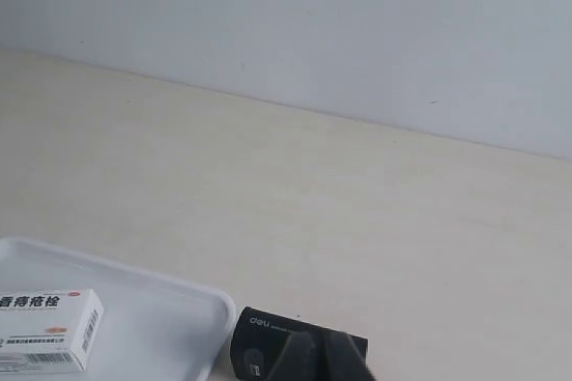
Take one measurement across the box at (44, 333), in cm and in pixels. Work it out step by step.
Physical size ≈ 6.4 cm
Edge pixels: (43, 291), (46, 371)
Size in the image = √((46 − 43)² + (371 − 291)²) = 80 px
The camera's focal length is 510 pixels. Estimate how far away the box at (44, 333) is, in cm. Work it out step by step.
Distance = focal length × physical size ÷ size in the image = 510 × 6.4 ÷ 80 = 40.8 cm
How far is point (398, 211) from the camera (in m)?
0.537
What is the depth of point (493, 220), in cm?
52.8
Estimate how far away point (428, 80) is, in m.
0.586
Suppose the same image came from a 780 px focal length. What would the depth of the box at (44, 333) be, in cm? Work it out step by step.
Distance = focal length × physical size ÷ size in the image = 780 × 6.4 ÷ 80 = 62.4 cm
